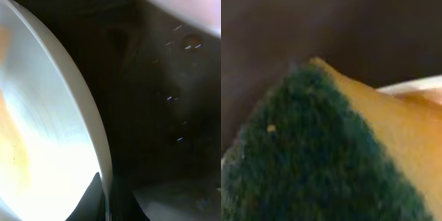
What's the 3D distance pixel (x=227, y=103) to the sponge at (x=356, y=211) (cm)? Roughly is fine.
4 centimeters
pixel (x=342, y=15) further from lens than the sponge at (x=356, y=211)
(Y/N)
Y
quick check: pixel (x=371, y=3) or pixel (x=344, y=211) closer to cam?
pixel (x=344, y=211)
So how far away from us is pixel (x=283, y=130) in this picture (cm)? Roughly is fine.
7 centimeters
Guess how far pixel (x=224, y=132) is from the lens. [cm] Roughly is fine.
10 centimeters
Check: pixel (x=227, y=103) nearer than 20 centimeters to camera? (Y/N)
Y
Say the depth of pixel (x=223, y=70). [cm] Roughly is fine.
10 centimeters
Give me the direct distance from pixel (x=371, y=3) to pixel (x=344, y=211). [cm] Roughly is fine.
5 centimeters
